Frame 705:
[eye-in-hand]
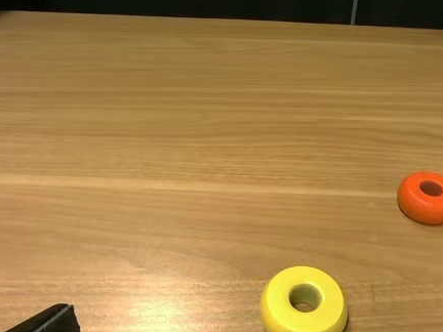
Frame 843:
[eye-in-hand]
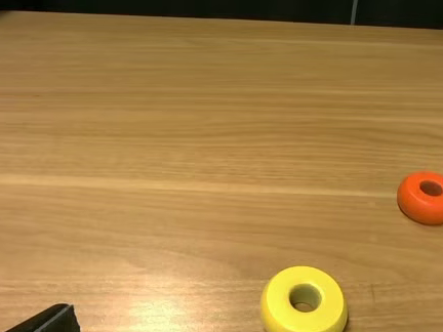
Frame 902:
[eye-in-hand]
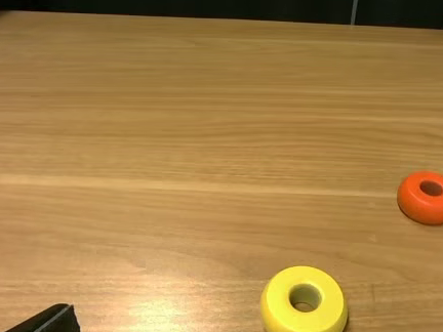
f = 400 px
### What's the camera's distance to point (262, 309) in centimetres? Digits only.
21.4

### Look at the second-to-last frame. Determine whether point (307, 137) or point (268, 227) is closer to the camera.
point (268, 227)

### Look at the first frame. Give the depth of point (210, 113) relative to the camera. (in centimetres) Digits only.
39.7

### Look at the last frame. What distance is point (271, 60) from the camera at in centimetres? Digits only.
48.4

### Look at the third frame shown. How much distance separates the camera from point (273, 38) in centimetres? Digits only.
53.5

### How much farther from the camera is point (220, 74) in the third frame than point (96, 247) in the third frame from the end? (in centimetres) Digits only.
18.6

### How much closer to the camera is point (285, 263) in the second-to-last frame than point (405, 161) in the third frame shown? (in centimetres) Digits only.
7.6

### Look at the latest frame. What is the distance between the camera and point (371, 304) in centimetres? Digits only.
22.8

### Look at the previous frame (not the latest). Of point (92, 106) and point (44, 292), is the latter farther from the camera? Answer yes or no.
no

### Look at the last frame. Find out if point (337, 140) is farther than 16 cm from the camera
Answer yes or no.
yes

